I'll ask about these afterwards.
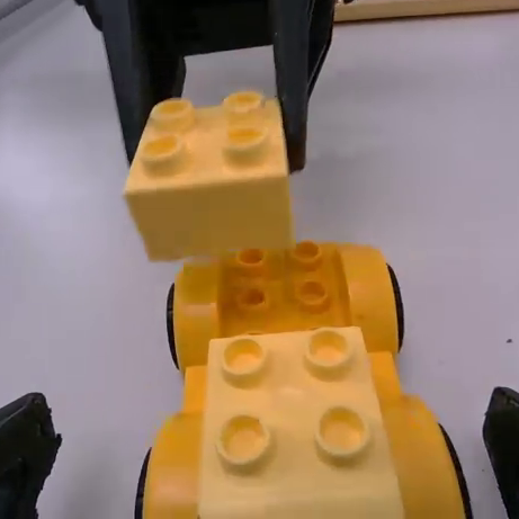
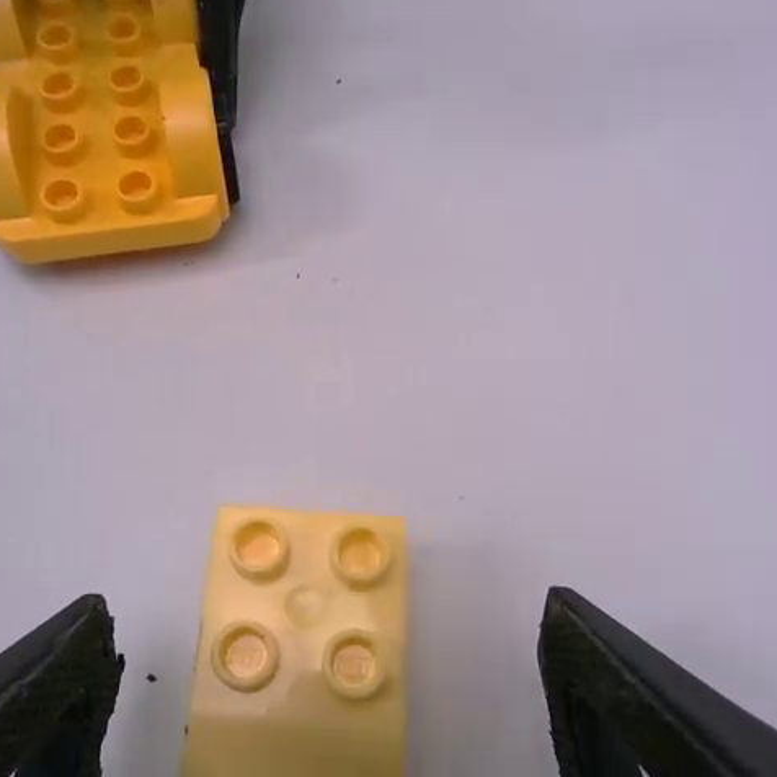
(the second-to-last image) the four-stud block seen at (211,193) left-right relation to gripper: left
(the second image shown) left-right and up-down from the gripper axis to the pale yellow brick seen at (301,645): 0.004m to the left / 0.004m down
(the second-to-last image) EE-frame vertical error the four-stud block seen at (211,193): 0.046m up
